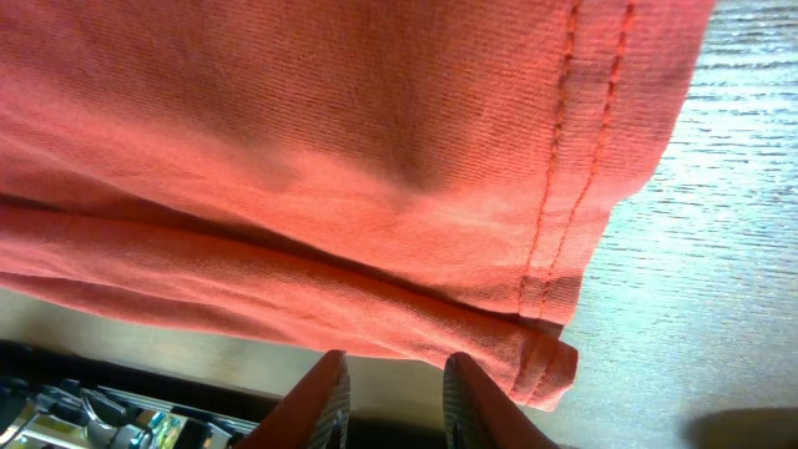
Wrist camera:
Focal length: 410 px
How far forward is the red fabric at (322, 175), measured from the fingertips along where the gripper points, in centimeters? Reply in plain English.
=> Looking down the gripper's axis, the fingertips are behind the red fabric at (322, 175) by 2.7 cm.
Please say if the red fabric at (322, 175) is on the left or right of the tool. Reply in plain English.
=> Compared with the jaws, the red fabric at (322, 175) is off to the left.
